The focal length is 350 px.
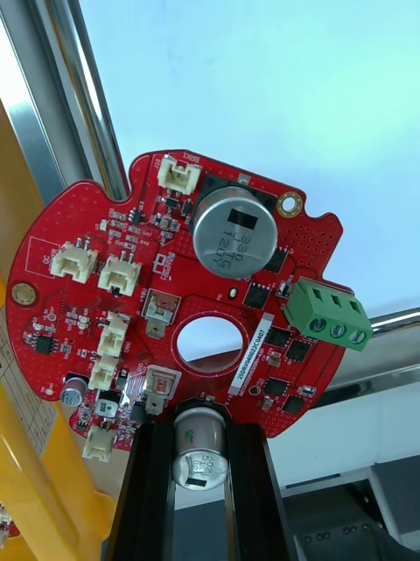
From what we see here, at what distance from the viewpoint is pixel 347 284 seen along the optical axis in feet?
0.624

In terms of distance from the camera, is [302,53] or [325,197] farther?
[325,197]

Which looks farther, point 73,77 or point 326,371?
point 73,77

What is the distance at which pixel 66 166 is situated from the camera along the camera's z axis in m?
0.130

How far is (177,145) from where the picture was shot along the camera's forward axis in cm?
15.4

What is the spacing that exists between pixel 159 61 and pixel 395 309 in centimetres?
18.1

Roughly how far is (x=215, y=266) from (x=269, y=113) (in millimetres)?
105

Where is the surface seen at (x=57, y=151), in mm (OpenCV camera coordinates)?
(-53, -45, 126)

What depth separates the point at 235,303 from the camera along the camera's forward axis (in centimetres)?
9.6

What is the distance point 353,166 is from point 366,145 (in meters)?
0.011

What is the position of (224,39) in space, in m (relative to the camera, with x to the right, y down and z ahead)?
(0.009, -0.096, 0.141)

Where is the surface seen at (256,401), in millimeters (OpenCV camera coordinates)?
(17, 40, 108)

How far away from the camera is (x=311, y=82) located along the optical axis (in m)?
0.151

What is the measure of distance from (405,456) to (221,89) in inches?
10.92

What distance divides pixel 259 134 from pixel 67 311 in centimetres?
11.5

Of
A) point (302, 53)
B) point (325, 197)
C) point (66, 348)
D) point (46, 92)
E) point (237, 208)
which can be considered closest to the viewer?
point (237, 208)

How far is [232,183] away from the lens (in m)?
0.083

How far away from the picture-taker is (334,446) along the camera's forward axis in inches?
9.48

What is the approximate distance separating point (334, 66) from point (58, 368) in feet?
0.536

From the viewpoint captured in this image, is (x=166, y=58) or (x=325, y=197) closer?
(x=166, y=58)

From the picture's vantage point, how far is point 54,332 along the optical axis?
9.8 centimetres

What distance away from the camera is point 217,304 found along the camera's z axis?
96 mm

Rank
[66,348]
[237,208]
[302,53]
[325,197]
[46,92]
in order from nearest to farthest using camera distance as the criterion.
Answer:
1. [237,208]
2. [66,348]
3. [46,92]
4. [302,53]
5. [325,197]
